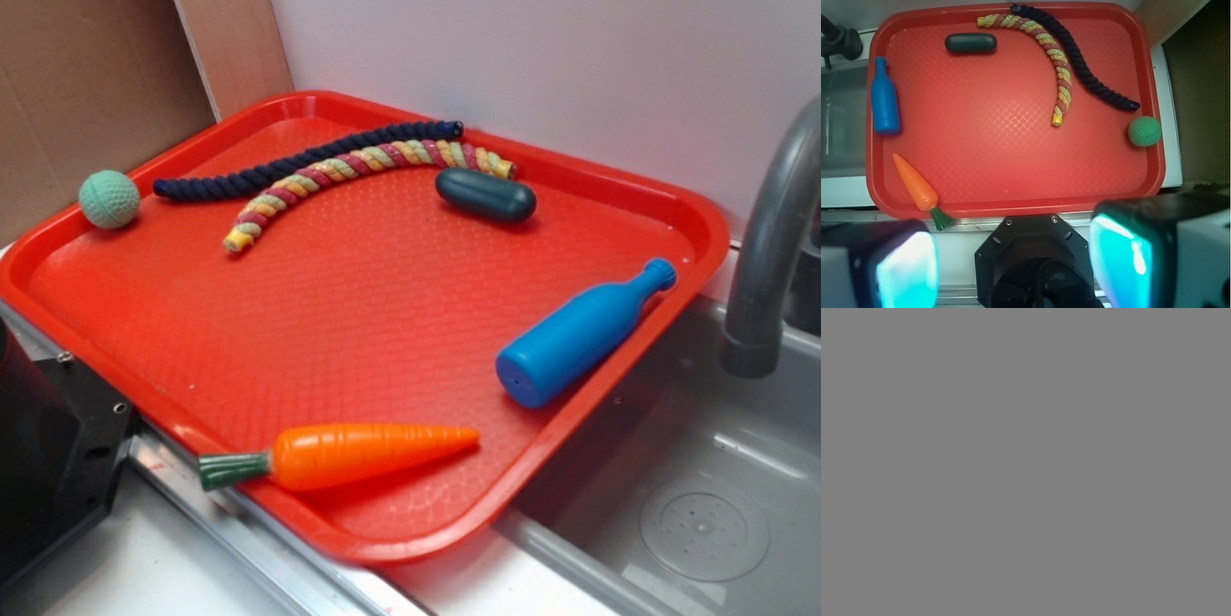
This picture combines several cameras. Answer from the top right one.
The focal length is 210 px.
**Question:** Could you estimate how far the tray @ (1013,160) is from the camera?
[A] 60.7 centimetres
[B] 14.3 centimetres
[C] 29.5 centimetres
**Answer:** C

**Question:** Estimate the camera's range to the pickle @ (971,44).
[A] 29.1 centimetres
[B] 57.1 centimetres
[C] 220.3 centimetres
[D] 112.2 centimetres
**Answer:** A

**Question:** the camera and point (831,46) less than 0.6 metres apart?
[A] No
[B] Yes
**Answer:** B

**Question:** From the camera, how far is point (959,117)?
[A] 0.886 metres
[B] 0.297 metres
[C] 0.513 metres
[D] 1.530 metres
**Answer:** B

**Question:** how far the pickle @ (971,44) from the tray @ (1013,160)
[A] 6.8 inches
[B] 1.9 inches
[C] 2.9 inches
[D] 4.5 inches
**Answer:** A

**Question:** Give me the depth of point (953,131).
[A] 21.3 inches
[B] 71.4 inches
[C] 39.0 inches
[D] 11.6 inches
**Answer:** D

